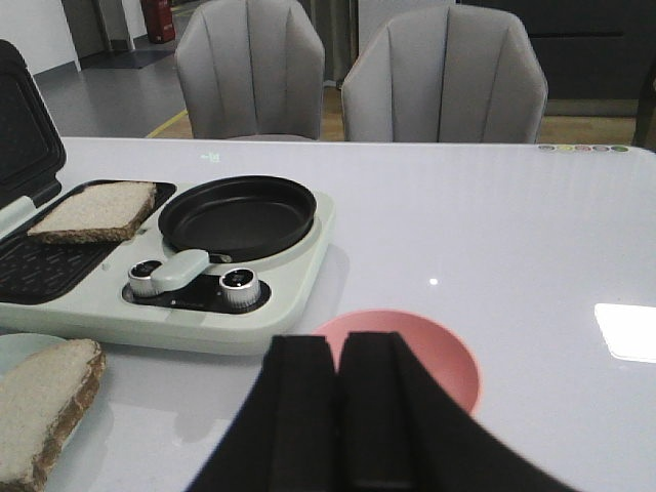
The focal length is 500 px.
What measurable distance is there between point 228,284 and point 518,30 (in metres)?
1.054

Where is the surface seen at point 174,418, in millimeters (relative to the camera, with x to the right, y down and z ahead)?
(-119, 145, 400)

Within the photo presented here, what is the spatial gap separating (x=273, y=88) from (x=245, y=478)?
1779 millimetres

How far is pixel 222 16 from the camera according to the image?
1688 millimetres

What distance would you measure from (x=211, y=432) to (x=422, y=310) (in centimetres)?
22.7

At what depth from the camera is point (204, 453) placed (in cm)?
37.3

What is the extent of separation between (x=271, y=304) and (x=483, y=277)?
0.246 meters

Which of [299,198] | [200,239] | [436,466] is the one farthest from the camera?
[299,198]

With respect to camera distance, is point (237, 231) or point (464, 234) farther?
point (464, 234)

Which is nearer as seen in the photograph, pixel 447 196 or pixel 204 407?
pixel 204 407

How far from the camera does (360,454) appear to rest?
78 millimetres

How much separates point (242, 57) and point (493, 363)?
1.542m

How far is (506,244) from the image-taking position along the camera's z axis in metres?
0.594

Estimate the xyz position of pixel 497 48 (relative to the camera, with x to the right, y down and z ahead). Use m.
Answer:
(0.405, -0.436, 1.196)

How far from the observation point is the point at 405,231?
62.8 cm

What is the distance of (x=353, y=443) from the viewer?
81 millimetres

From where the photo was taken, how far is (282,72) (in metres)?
1.724

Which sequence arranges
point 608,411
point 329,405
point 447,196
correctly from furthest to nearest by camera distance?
point 447,196
point 608,411
point 329,405

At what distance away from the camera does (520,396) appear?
0.402 meters

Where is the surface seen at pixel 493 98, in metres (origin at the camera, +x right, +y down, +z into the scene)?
(0.402, -0.323, 1.214)

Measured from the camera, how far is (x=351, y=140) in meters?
1.275

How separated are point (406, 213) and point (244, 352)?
32.9 centimetres
